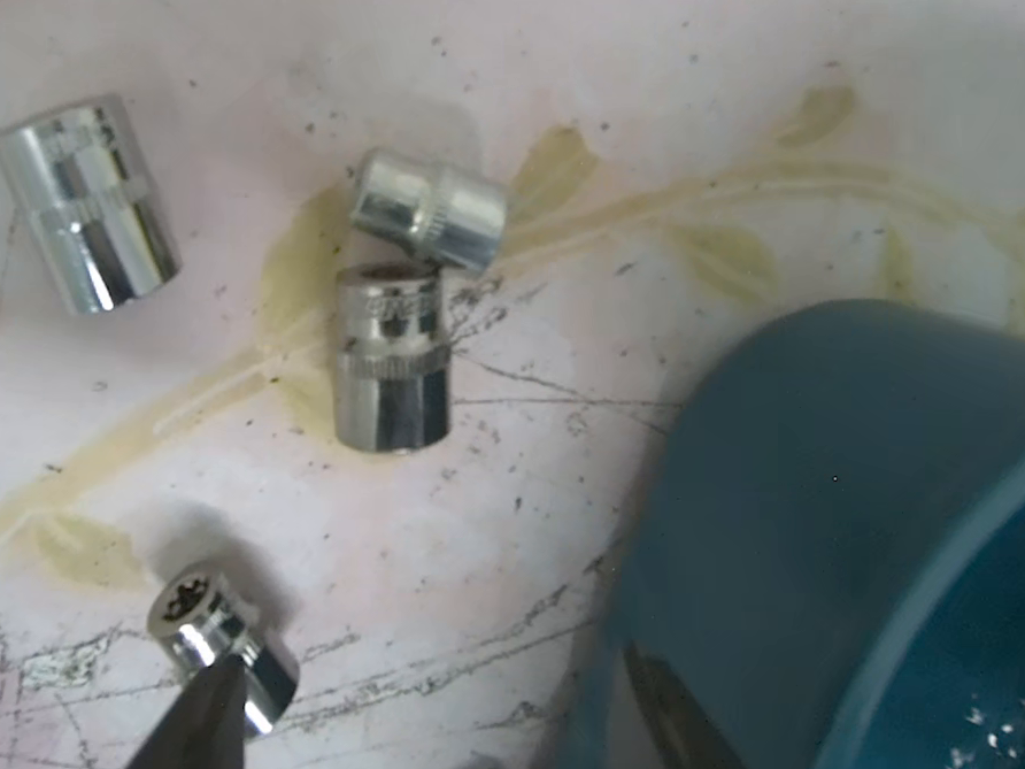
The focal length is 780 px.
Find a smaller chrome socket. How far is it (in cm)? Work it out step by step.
Location: (206, 627)
Edges: (165, 587), (283, 713)
Span in the image = sqrt((283 - 165)^2 + (713 - 587)^2) = 173 px
Actual span ≈ 3.0 cm
Distance from the camera = focal length * actual span / span in the image = 780 * 3.0 / 173 = 13.5 cm
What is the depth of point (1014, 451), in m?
0.09
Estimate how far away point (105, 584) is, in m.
0.14
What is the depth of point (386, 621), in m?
0.15
